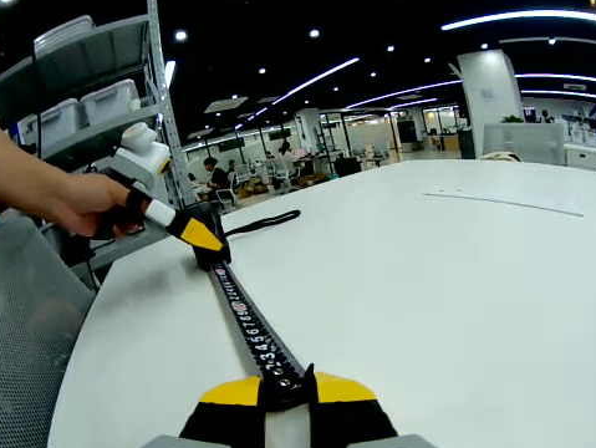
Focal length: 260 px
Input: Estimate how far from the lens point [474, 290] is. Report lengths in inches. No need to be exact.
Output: Around 6 in.
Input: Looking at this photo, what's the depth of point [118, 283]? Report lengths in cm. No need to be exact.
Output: Around 36 cm.
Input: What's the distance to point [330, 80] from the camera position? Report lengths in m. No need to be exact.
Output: Around 5.22 m.
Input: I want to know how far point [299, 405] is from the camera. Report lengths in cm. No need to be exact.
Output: Around 10 cm.
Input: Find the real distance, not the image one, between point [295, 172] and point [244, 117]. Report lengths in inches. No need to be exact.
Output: Around 73 in.
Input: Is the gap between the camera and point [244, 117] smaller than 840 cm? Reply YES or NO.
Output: YES.
